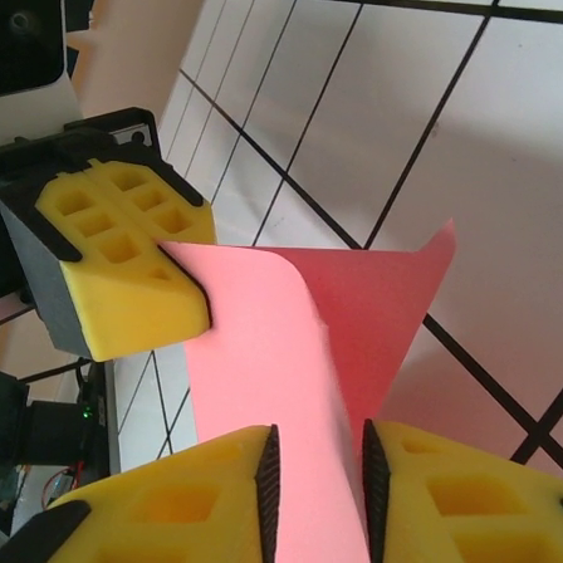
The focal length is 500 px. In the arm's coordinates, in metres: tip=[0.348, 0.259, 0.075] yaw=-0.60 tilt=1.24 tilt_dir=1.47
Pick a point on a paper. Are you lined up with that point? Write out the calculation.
Paper: at (307, 342)
Spot straight below the gripper: (525, 471)
Offset right in the image ≈ -0.010 m
Offset up in the image ≈ 0.026 m
Image right, in the arm's axes = (cos(yaw), sin(yaw)) = (cos(-0.60), sin(-0.60)) = (0.825, -0.565)
Image up, in the arm's axes = (-sin(yaw), cos(yaw)) = (0.565, 0.825)
Move = offset right × image right + offset up × image up = -0.010 × (0.825, -0.565) + 0.026 × (0.565, 0.825) = (0.006, 0.027) m
Target = tip + move = (0.348, 0.259) + (0.006, 0.027) = (0.354, 0.286) m
Distance to move = √(0.006² + 0.027²) = 0.028 m
Lined up (within 0.02 m)? 0.028 ≥ 0.02, so no
